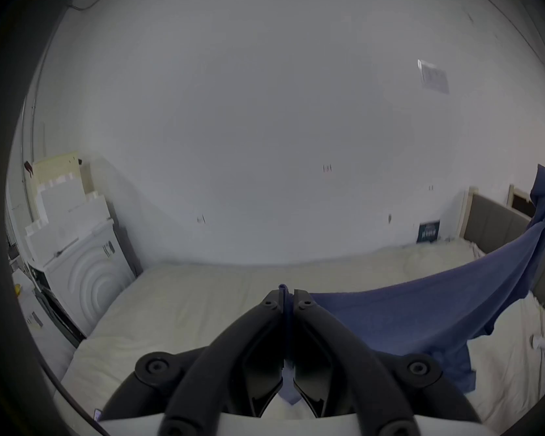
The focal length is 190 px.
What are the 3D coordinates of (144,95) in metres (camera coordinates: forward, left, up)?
(0.695, 0.706, 0.639)

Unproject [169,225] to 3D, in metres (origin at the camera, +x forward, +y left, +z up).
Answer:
(0.970, 0.595, -0.046)

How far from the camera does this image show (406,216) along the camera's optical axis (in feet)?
2.748

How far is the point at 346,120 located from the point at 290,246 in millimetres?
670

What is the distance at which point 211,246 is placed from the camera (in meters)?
0.993

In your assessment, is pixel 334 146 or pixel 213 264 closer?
pixel 334 146

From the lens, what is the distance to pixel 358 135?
2.347 feet

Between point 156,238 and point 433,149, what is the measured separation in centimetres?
167.6

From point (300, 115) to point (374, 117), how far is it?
347 mm

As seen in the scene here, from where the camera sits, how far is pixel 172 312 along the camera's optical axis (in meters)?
0.647

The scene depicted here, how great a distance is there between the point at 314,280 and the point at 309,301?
0.739 m

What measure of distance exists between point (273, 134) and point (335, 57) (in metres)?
0.473

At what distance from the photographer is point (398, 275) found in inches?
26.24

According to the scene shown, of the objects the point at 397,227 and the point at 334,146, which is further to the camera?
the point at 397,227

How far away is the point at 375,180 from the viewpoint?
2.579 feet

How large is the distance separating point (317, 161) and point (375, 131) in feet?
1.052

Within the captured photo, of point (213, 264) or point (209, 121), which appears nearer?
point (209, 121)

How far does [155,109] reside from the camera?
28.60 inches

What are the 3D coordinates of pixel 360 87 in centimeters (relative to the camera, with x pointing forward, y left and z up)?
(62.7, -38.3, 58.6)

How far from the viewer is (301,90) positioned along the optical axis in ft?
2.184

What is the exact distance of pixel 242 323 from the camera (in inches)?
2.94
